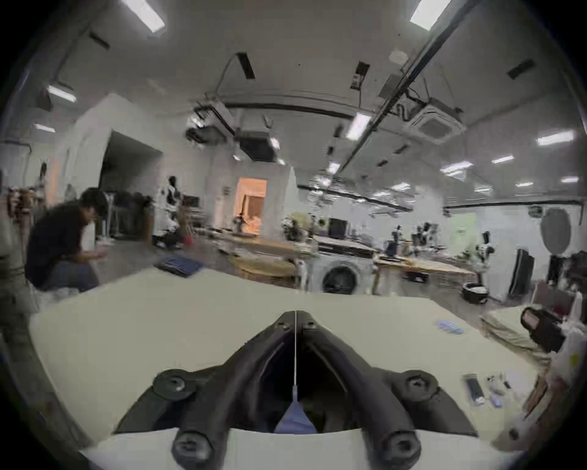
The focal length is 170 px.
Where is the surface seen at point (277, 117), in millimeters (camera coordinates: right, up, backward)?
(-688, 4978, -6240)

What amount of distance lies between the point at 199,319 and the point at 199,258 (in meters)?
2.91

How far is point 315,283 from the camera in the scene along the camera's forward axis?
1620 millimetres

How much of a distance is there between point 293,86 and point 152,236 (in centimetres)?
580.5

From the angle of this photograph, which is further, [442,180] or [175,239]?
[442,180]

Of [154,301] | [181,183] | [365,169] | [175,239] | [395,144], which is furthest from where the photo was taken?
[365,169]

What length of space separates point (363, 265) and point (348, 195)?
26.442 ft

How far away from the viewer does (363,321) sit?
75.7 centimetres

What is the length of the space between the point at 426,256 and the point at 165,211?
20.836ft

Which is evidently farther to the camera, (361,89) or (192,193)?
(192,193)

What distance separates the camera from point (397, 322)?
73.8 centimetres

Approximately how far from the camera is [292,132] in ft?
23.94

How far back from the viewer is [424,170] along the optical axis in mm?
5454

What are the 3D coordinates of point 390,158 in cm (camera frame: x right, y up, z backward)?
(509.0, 407.6, -768.0)

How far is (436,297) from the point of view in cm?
258.8

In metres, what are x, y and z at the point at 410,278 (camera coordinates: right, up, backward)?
(2.995, -1.098, -3.745)

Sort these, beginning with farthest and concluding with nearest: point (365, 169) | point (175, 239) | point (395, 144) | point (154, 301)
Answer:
point (365, 169)
point (395, 144)
point (175, 239)
point (154, 301)

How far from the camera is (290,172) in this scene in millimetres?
6522

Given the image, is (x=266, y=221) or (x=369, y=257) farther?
(x=266, y=221)

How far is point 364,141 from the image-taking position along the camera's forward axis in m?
4.36

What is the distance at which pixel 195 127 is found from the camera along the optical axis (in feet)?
14.30

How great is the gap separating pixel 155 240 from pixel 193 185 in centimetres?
295.5

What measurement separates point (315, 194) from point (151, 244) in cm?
756.9
